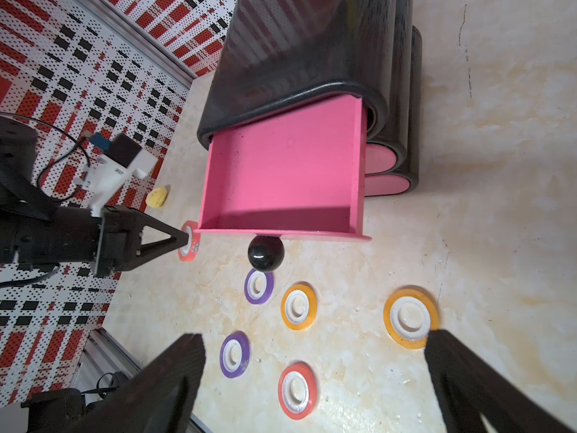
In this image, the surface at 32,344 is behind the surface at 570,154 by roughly 43.0 cm.
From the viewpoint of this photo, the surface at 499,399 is 6.0 cm away.
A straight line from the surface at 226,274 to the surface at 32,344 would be 55.0 cm long.
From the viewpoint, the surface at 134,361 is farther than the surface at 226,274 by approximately 9.3 cm.
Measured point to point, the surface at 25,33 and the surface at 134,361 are 71.5 cm apart.
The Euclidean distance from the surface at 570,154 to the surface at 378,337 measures 25.4 cm.
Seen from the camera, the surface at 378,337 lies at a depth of 26.6 cm.
